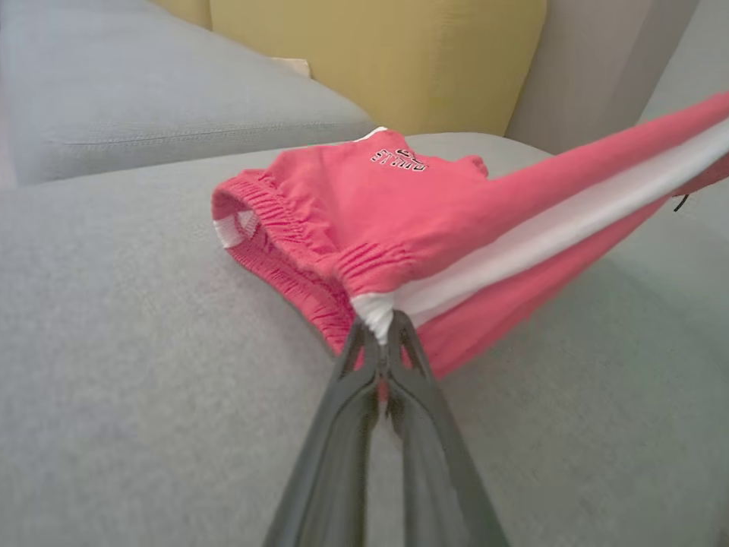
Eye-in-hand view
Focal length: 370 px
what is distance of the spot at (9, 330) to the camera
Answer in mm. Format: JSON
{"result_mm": 174}
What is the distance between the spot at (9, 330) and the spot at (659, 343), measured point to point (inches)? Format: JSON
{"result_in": 15.5}
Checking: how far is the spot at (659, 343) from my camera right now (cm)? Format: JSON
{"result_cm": 25.7}
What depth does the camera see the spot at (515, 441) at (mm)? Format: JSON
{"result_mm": 175}
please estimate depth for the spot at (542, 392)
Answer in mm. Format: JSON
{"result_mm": 200}
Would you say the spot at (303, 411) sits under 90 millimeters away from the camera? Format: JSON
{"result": false}
